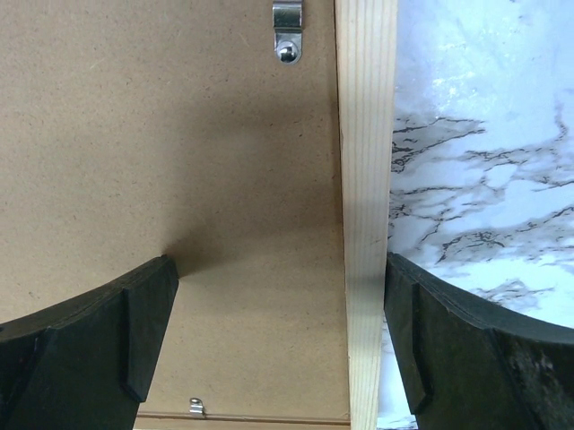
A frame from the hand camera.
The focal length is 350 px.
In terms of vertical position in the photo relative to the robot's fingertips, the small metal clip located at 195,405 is further down.
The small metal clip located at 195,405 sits 126 mm from the gripper's fingertips.
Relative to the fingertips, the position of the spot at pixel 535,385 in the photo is lower.
